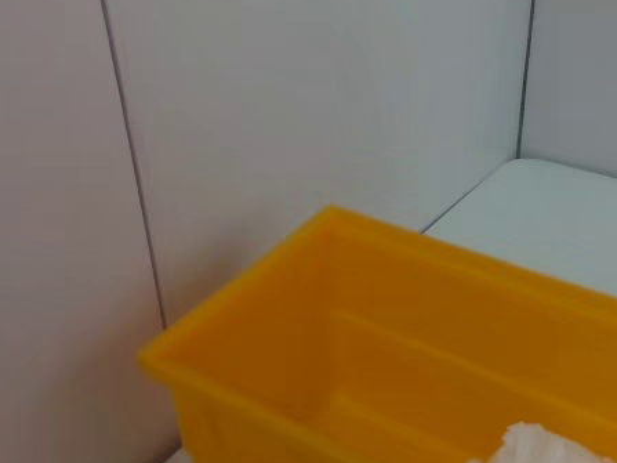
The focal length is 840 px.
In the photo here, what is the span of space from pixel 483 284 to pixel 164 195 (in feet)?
0.498

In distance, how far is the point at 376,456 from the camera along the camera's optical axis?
434 millimetres

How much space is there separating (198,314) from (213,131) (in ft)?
0.306

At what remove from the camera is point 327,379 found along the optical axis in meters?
0.456

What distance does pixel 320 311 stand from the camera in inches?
17.04

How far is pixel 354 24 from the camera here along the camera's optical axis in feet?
1.521

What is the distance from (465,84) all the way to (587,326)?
10.88 inches

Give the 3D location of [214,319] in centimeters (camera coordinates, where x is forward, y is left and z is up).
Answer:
(36.4, 4.0, -3.8)

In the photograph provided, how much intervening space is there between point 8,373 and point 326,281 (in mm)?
156

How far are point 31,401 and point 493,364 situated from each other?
0.683 ft

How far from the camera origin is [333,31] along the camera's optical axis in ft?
1.480

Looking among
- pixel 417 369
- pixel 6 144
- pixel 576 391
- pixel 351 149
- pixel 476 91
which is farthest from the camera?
pixel 476 91

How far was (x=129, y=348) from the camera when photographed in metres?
0.405

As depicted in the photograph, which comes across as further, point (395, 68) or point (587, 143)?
point (587, 143)

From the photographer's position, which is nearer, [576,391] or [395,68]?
[576,391]

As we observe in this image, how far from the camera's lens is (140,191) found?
0.381 metres

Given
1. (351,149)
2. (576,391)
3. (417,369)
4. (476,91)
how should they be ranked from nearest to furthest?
(576,391), (417,369), (351,149), (476,91)

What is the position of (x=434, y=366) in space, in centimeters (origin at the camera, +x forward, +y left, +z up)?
(41.7, -6.2, -6.7)

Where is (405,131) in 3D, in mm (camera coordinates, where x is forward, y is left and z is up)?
(546, -63, 65)

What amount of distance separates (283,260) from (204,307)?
0.049 m

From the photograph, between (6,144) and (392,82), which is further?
(392,82)

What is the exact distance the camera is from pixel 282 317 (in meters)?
0.405

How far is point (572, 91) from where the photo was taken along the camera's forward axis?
649 mm
